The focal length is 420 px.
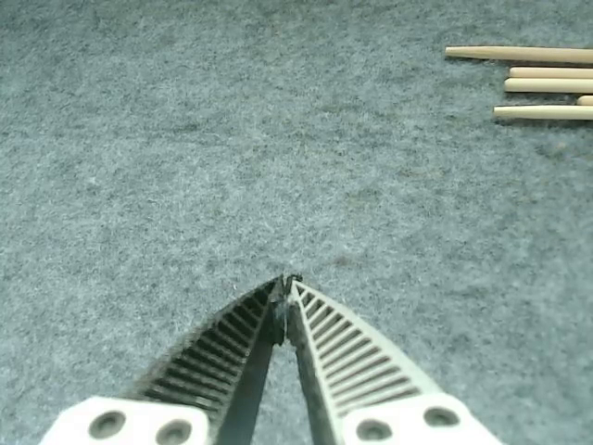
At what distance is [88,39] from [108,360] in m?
0.196

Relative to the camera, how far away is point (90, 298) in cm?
18.7

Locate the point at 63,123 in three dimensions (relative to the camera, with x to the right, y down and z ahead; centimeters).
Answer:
(-13.0, -5.4, 23.4)

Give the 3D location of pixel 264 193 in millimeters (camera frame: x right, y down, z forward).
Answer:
(-15, -13, 191)

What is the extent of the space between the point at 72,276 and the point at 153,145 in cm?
7.4

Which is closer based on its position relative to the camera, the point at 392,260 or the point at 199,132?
the point at 392,260

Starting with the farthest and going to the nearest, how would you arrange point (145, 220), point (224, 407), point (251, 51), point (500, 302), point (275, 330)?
point (251, 51) → point (145, 220) → point (500, 302) → point (275, 330) → point (224, 407)

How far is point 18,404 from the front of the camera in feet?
0.570

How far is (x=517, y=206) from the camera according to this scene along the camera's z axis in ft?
0.540

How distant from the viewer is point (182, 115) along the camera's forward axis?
21.9cm

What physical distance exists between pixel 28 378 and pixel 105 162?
0.347ft

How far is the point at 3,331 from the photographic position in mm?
189

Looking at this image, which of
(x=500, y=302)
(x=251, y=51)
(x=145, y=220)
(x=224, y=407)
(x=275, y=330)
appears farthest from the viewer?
(x=251, y=51)

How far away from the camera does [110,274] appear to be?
0.190 metres

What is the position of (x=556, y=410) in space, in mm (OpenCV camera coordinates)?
(85, 62, 136)

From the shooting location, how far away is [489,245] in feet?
0.528

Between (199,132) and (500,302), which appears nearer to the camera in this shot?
(500,302)

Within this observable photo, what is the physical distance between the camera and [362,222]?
0.574 ft

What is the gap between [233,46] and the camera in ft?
0.755

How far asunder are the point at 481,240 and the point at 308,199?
0.072 meters

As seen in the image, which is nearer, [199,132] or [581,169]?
[581,169]

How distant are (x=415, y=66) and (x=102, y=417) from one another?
0.624 ft

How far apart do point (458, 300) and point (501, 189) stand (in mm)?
49
